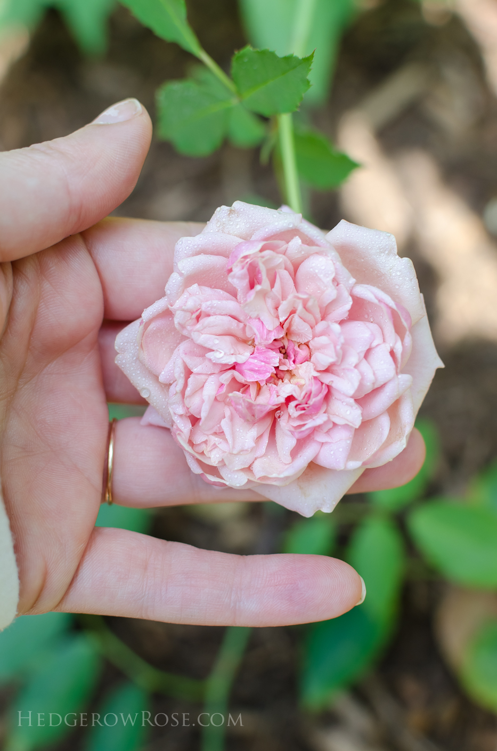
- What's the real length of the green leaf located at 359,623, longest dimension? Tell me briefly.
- around 5.2 cm
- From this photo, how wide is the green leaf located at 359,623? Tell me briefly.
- I'd estimate 2.0 cm.
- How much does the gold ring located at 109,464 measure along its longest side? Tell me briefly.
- Looks like 1.8 cm.
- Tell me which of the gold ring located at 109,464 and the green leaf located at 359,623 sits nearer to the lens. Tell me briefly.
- I'd say the gold ring.
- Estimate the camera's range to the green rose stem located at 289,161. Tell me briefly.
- Somewhere near 15.8 cm.
